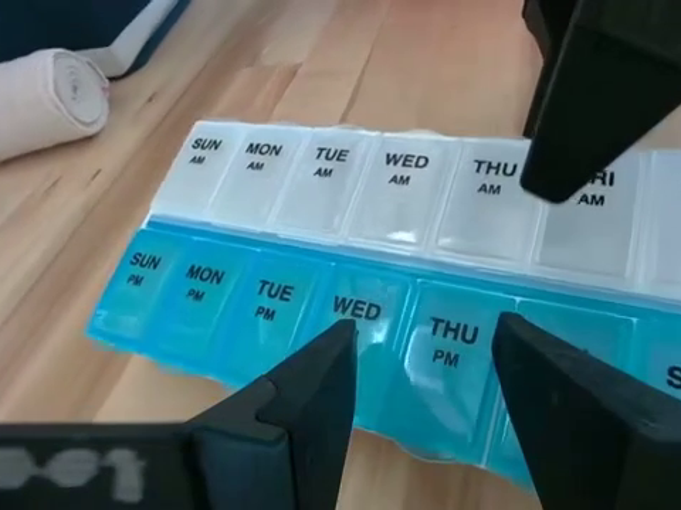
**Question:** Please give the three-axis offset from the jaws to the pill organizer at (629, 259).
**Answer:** 0.049 m to the right; 0.016 m up; 0.011 m forward

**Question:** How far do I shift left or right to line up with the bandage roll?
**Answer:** 0.193 m to the left

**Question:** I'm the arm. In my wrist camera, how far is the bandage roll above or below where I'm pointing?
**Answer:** 0.050 m up

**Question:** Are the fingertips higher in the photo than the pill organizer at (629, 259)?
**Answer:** no

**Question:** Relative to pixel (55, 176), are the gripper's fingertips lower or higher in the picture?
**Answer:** lower

